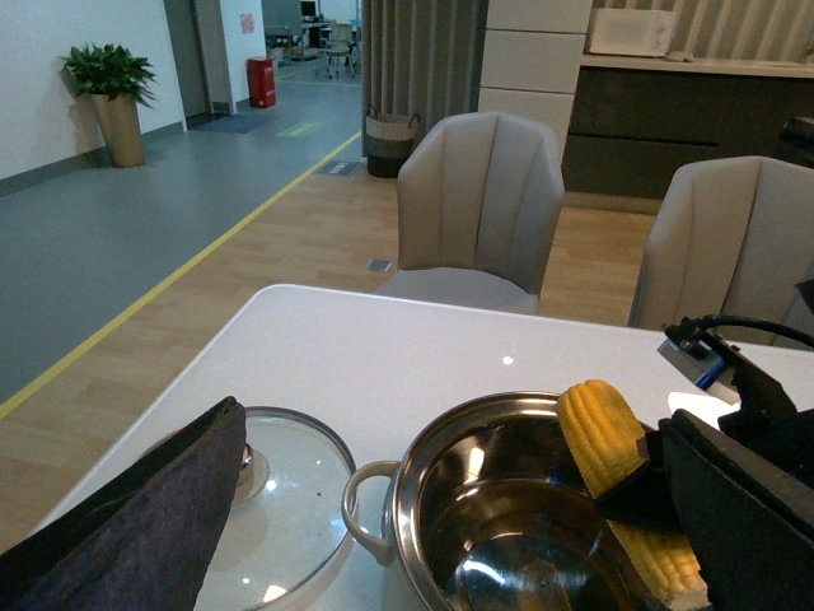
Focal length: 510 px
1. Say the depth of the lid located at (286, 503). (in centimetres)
48.9cm from the camera.
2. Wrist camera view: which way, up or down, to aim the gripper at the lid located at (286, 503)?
Down, toward the lid located at (286, 503).
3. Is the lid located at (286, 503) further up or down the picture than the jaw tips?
The lid located at (286, 503) is further down in the picture.
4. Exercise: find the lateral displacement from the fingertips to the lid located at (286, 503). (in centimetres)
About 12.3cm left.
